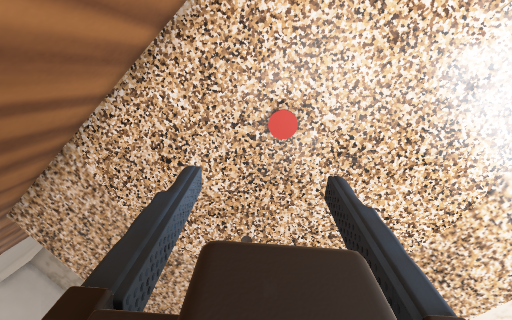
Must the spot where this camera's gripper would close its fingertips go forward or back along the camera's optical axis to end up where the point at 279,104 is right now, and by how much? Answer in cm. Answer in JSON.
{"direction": "forward", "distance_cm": 21.4}

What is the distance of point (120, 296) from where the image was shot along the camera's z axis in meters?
0.073

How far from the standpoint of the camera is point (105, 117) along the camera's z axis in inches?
16.33

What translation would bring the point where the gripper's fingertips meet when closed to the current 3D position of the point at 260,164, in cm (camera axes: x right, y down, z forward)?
(0.2, -0.7, 24.6)

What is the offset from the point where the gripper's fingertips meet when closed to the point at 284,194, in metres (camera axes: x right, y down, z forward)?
(0.042, 0.043, 0.258)

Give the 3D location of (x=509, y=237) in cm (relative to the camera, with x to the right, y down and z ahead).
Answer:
(40.7, 12.4, 41.2)

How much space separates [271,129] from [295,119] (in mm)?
38

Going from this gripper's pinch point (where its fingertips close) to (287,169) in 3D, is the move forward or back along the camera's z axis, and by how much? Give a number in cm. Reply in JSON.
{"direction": "forward", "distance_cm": 24.4}

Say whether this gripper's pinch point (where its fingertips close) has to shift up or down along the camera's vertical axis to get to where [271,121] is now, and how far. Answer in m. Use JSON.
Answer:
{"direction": "up", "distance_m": 0.072}

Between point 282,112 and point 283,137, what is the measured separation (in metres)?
0.038

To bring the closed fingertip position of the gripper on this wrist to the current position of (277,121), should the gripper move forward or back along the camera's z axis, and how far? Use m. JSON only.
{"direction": "forward", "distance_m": 0.214}

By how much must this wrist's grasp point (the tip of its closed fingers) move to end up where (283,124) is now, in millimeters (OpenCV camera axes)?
(36, -68, 215)

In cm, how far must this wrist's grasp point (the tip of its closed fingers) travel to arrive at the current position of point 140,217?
8.1

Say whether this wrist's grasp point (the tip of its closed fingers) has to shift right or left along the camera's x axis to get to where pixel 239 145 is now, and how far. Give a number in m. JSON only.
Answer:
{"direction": "left", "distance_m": 0.031}

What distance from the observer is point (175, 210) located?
115 mm

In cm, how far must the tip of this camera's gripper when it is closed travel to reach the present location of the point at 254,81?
24.5

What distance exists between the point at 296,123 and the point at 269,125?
0.040m

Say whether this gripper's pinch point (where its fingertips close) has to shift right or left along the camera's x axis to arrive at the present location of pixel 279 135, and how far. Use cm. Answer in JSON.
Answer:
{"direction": "right", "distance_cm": 3.0}

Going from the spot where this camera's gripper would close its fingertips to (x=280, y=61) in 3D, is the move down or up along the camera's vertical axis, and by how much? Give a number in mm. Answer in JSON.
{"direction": "up", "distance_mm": 154}

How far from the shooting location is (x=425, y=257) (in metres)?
0.437
